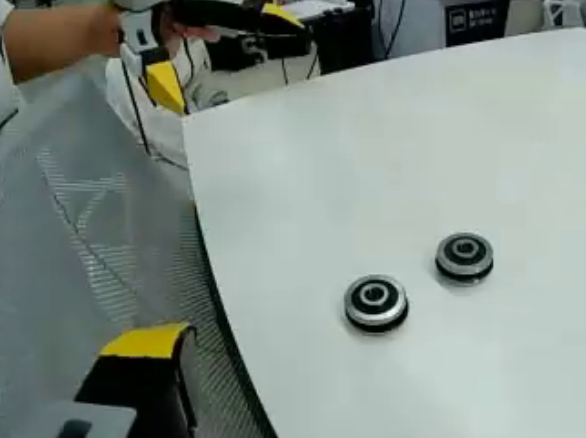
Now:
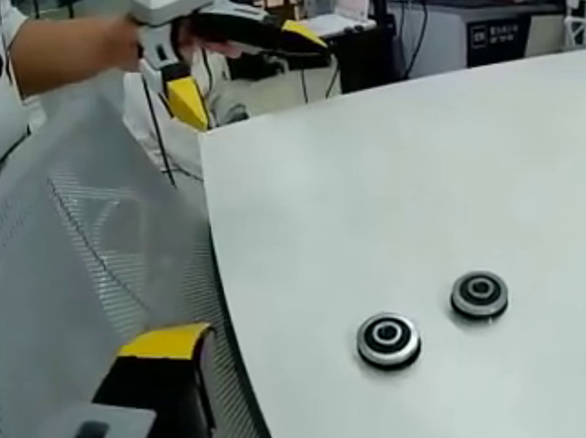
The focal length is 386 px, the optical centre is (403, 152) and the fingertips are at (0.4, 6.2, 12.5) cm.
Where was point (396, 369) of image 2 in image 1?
[383, 330]
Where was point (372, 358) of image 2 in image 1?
[359, 320]
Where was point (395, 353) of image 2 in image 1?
[383, 314]
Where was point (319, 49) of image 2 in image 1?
[298, 31]
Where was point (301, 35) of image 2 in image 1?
[280, 17]
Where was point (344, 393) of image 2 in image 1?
[333, 356]
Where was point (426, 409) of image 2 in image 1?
[416, 372]
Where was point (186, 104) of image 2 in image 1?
[165, 89]
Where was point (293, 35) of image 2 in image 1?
[273, 18]
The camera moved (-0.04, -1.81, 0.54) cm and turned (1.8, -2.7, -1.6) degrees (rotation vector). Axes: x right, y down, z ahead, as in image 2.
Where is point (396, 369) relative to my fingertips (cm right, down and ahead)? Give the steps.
Same point in image 1: (383, 330)
Lens distortion: too large to triangulate
Depth ~ 22.3 cm
Right of the camera ~ -0.5 cm
Down from the camera ~ 14.1 cm
Offset = (right, down, depth) - fingertips = (-0.5, 14.1, 22.3) - (0.4, 6.2, 12.5) = (-0.9, 7.9, 9.8) cm
If I closed now, would that point be between the fingertips? no
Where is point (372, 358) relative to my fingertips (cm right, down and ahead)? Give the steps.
Same point in image 1: (359, 320)
Lens distortion: too large to triangulate
Depth ~ 21.9 cm
Right of the camera ~ -2.0 cm
Down from the camera ~ 13.1 cm
Offset = (right, down, depth) - fingertips = (-2.0, 13.1, 21.9) - (0.4, 6.2, 12.5) = (-2.4, 6.9, 9.4) cm
If I closed now, would that point be between the fingertips? no
